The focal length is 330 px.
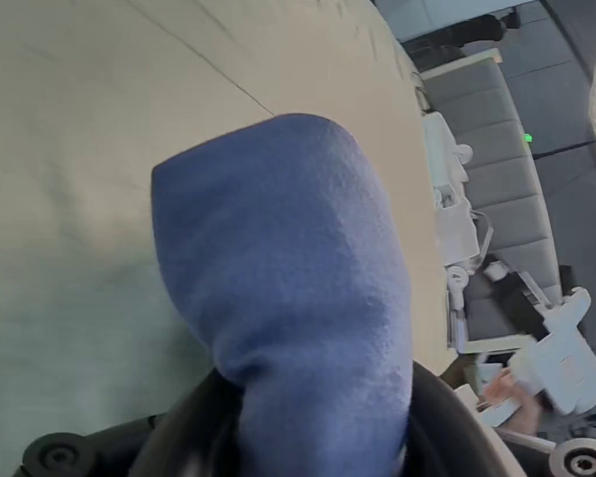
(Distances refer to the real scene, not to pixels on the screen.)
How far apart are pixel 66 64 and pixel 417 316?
65.1 centimetres

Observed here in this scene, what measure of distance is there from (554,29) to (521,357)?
7914mm

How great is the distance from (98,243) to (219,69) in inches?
7.42

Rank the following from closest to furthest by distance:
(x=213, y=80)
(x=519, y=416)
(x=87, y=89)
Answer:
1. (x=87, y=89)
2. (x=213, y=80)
3. (x=519, y=416)

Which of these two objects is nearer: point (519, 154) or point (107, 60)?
point (107, 60)

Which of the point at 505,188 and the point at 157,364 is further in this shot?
the point at 505,188

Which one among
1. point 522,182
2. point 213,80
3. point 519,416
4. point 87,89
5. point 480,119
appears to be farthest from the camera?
point 480,119

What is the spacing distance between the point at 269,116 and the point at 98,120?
0.19 m

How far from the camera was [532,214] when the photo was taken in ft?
3.12

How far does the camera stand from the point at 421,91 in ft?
3.89

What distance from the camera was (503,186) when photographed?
1021 millimetres

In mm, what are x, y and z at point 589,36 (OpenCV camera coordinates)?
(5755, -3860, 3826)

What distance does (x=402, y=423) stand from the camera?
0.228ft

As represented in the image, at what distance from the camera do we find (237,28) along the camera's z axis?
29.2cm

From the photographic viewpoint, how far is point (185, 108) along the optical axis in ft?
0.76

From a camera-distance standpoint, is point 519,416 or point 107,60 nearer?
point 107,60

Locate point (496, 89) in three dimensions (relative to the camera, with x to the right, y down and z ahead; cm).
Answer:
(80.0, -58.8, 106.5)

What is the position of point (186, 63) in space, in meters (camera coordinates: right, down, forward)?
(-0.095, -0.139, 0.234)

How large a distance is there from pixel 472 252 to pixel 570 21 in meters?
7.53

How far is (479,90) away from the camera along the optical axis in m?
1.11

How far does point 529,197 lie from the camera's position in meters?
0.96

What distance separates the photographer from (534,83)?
470.1 centimetres

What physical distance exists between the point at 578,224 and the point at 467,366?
4.51m
